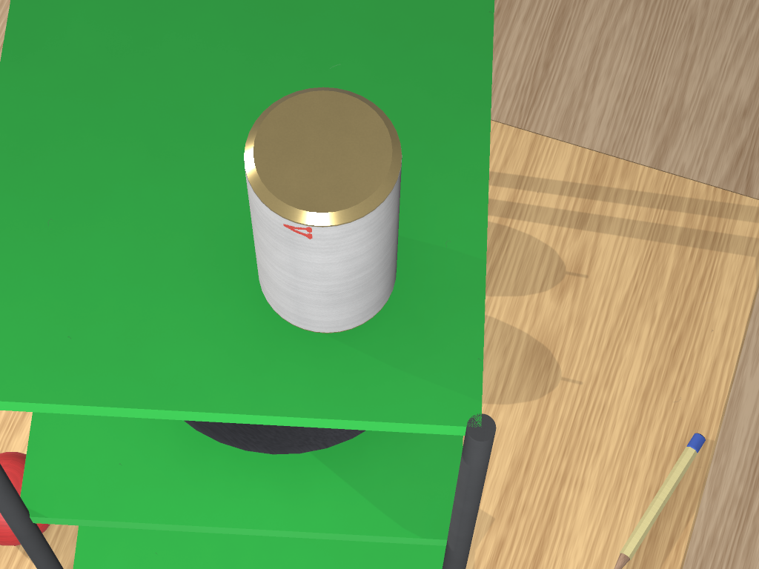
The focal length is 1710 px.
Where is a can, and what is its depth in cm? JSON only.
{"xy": [325, 207], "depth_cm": 70.2}
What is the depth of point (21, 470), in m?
1.321
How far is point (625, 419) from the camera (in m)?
1.412
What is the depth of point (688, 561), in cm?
219.9
